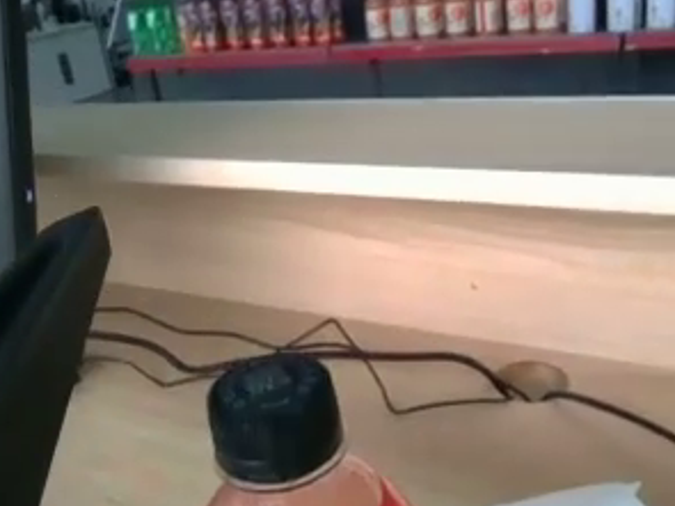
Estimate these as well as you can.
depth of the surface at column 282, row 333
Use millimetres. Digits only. 564
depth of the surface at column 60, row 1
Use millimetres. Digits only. 3410
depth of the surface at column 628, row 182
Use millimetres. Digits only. 359
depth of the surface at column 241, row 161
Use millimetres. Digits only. 466
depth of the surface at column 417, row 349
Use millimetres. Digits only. 517
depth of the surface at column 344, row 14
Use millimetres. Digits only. 2120
